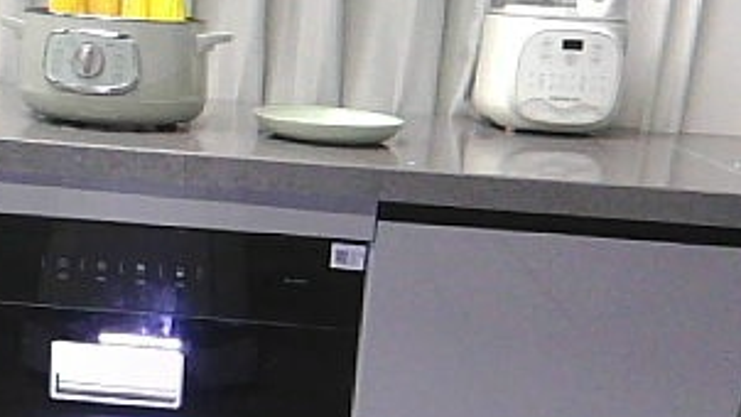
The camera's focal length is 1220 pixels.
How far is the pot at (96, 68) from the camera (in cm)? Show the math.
Real size ≈ 24.5 cm
Edge pixels: (19, 62), (205, 77)
Apparent size = √((205 - 19)² + (77 - 62)²) = 187 px
Distance from the camera = focal length × real size / apparent size = 1220 × 24.5 / 187 = 159.8 cm
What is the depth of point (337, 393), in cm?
148.6
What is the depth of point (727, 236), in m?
1.408
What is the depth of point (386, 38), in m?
1.945
